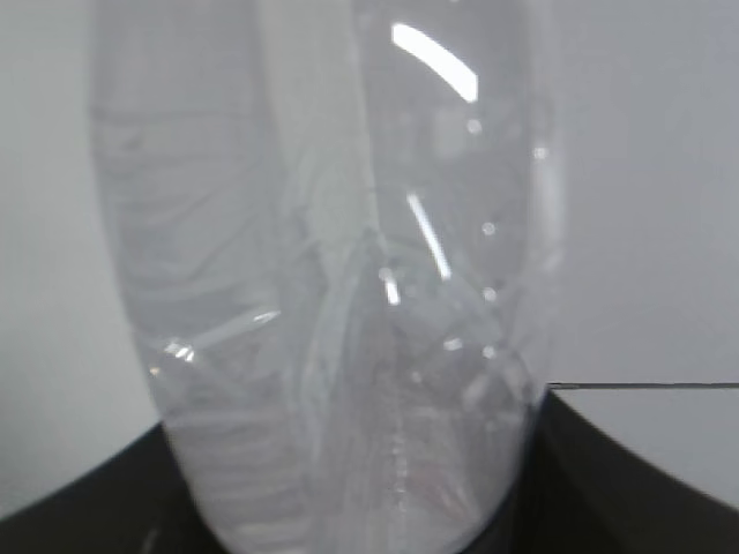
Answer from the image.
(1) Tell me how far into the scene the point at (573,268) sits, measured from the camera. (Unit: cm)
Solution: 39.9
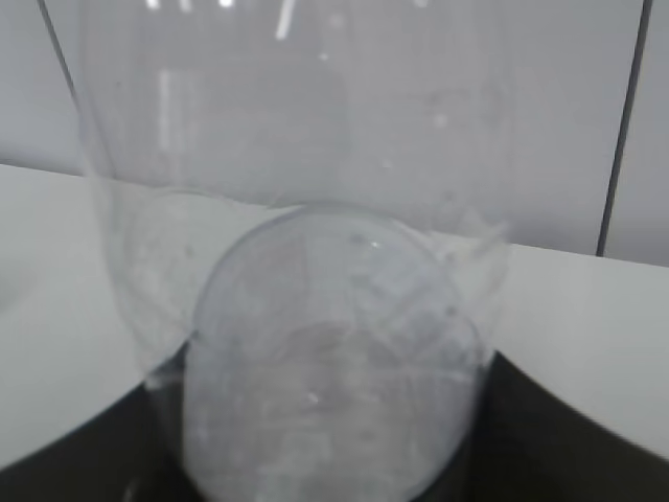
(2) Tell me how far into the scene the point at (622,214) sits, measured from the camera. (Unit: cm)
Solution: 30.0
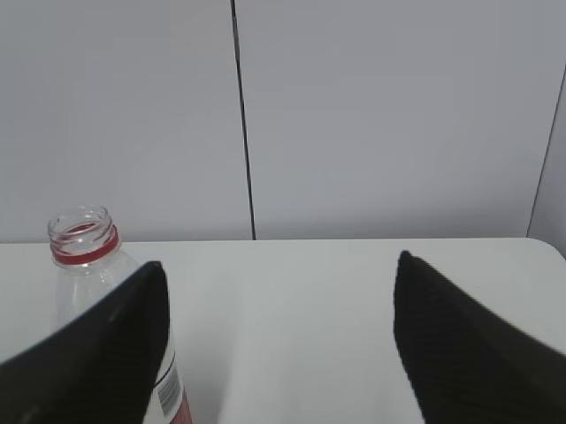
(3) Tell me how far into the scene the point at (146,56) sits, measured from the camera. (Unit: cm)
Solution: 49.8
